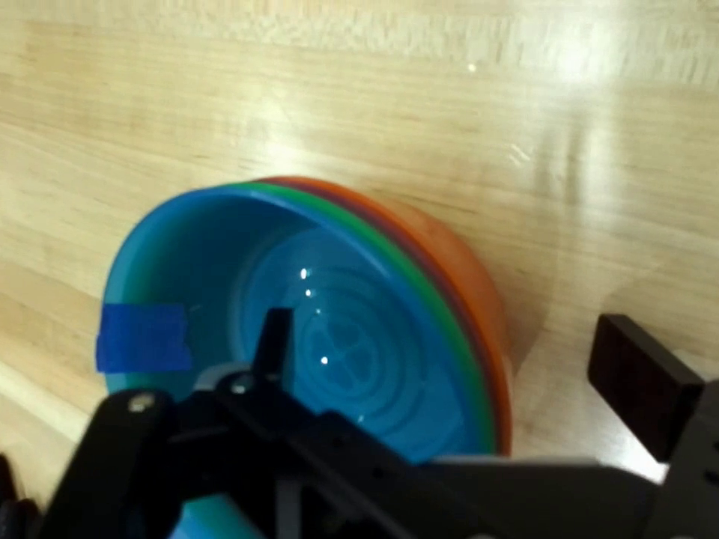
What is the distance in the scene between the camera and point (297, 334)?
0.202 metres

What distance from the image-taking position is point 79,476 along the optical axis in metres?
0.084

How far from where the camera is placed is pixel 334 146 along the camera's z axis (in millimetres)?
189

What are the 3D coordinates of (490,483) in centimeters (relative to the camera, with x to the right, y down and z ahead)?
(2.1, 3.5, 8.9)

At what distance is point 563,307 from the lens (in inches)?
6.49

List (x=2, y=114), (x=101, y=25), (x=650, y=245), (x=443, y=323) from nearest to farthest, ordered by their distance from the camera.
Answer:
(x=443, y=323), (x=650, y=245), (x=101, y=25), (x=2, y=114)

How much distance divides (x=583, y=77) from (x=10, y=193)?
11.61 inches

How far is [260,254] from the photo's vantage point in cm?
19.8

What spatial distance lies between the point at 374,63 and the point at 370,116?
0.053 ft

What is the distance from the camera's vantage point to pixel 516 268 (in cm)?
16.9

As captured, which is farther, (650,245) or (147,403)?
(650,245)

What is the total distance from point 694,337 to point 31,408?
1.233 ft

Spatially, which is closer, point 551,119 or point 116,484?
point 116,484

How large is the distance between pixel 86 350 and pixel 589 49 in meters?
0.284

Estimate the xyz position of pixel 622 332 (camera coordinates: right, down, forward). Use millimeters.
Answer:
(69, 16, 146)

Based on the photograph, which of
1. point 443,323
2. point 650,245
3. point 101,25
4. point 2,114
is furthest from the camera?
point 2,114

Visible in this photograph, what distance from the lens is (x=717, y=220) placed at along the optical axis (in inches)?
5.51

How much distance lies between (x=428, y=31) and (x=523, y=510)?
0.436 feet

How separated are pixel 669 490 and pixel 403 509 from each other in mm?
38

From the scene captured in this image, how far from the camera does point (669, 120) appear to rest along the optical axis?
140mm

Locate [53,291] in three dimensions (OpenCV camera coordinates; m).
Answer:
(-0.172, 0.012, 0.304)

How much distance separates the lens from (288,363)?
0.438 ft

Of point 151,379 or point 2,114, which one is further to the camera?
point 2,114
